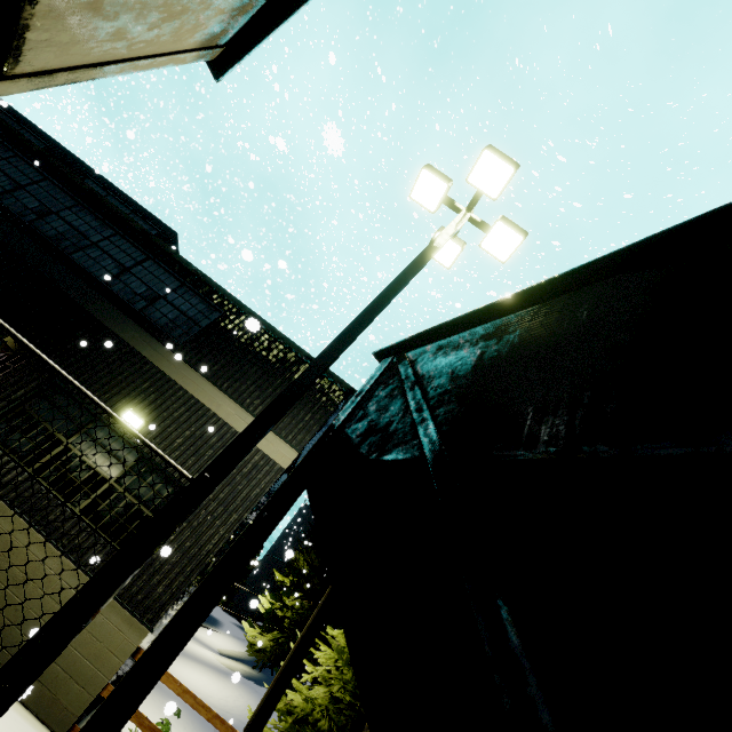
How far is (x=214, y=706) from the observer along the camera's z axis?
453 inches

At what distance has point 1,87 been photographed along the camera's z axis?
1.35 m

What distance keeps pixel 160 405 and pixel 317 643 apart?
7244mm

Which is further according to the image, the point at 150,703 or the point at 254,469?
the point at 150,703

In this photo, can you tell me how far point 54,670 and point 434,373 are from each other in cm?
785

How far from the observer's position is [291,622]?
18.8 metres

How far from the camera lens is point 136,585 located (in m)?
6.46

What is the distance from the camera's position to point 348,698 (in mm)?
7039

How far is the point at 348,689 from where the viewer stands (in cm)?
741

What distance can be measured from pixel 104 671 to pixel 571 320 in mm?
8291

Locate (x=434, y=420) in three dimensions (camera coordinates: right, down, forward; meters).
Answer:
(0.31, 0.24, 1.65)

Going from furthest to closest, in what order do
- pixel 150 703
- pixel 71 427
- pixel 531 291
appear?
pixel 150 703
pixel 71 427
pixel 531 291

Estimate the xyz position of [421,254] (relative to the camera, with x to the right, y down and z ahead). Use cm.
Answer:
(93, -186, 612)

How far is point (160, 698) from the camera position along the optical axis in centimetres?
953

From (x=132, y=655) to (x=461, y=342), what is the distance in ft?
25.6

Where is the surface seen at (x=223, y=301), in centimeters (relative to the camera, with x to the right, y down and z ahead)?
(-389, -177, 1000)

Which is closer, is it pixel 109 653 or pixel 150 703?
pixel 109 653

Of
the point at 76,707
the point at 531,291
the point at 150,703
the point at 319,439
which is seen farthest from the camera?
the point at 150,703

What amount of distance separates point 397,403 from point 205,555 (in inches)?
268

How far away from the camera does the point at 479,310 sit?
7.01 ft

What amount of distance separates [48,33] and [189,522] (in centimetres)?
766

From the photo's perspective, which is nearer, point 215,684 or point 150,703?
point 150,703

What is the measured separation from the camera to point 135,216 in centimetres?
1451
